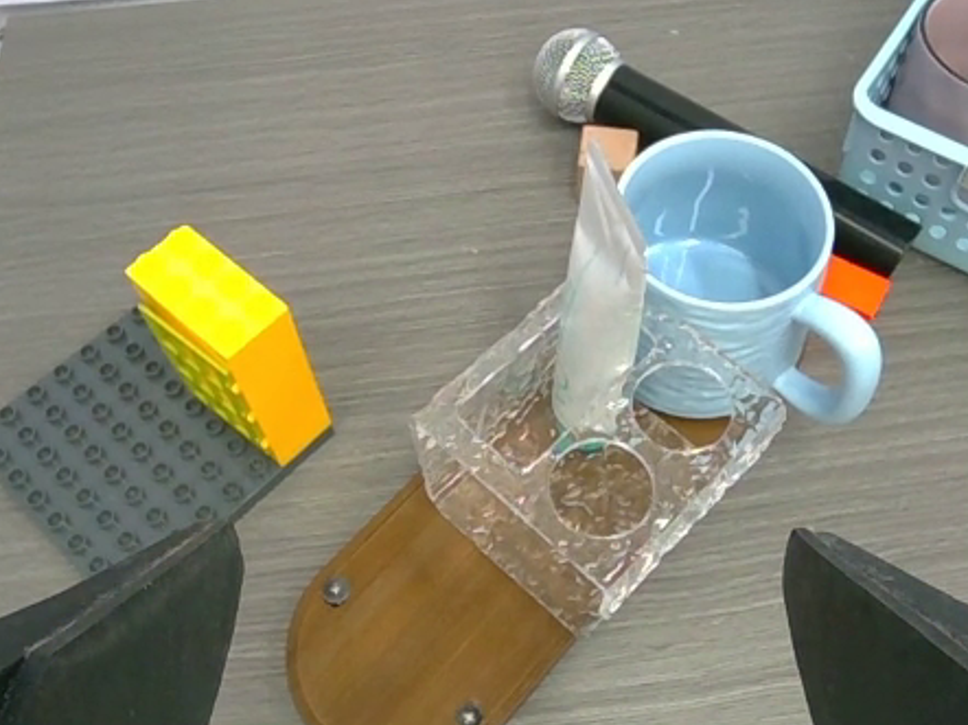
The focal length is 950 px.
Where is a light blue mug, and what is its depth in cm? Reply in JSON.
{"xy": [728, 204], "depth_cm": 43.4}
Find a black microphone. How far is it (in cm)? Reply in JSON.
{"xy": [592, 90], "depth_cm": 52.0}
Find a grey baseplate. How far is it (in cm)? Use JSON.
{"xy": [110, 447], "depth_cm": 45.1}
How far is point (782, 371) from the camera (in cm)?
41.5
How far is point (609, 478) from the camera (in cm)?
33.7
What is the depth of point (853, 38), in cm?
59.0
